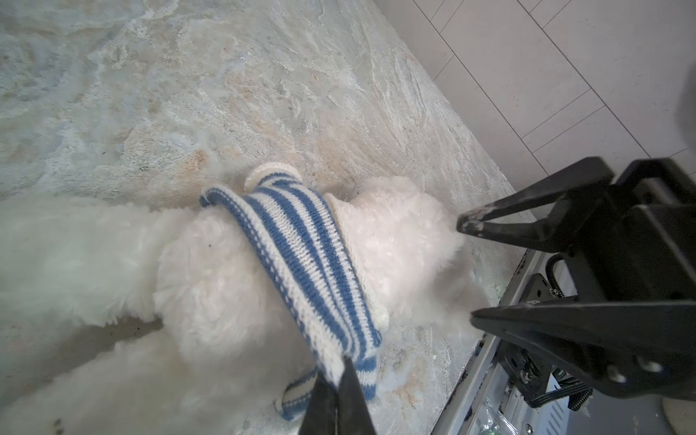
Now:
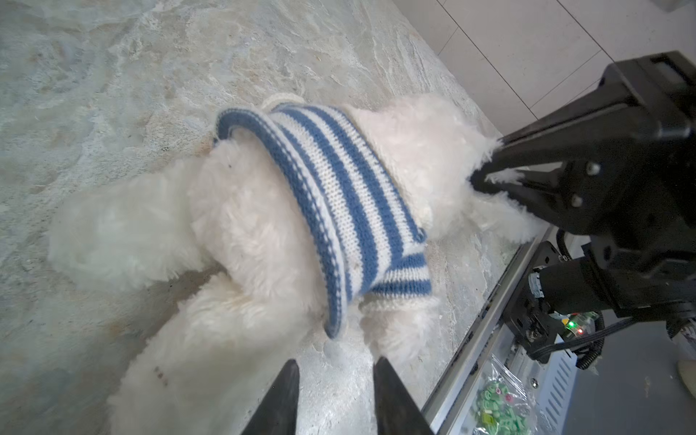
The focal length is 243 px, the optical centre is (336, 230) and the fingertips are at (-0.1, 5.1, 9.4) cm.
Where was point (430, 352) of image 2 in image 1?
[423, 397]
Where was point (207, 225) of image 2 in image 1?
[170, 301]
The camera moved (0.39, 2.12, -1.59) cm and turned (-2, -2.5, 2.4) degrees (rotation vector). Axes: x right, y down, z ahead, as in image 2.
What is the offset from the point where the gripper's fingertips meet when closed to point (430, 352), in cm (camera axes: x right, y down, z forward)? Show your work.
In image 1: (423, 397)
Lens distortion: small, but non-square pixels can throw off triangulation
Estimated depth: about 25.4 cm
Right of the camera: about 9.8 cm
Down from the camera: about 11.9 cm
From the fingertips = (right, down, depth) - fingertips = (9.8, 11.9, 25.4) - (-0.1, 5.1, 9.4) = (9.9, 6.8, 16.0) cm
Is that point where the fingertips would close? no
